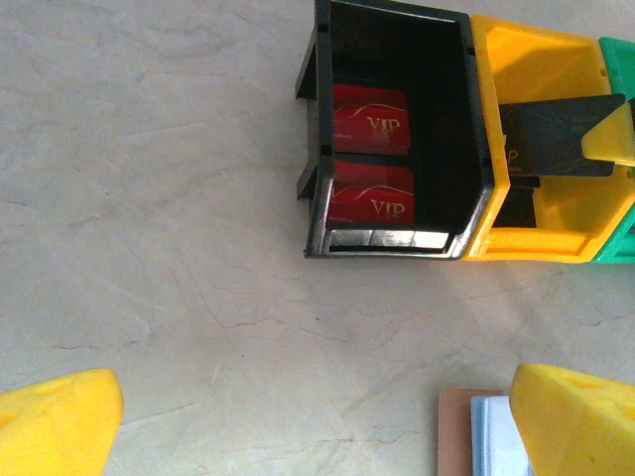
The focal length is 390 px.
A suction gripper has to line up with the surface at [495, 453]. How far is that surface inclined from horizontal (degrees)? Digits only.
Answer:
18
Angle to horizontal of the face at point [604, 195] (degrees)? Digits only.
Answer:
89
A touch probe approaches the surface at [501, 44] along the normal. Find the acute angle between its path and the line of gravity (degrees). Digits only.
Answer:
85
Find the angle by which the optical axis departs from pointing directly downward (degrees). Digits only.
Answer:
20
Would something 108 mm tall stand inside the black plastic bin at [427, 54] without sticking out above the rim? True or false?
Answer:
False
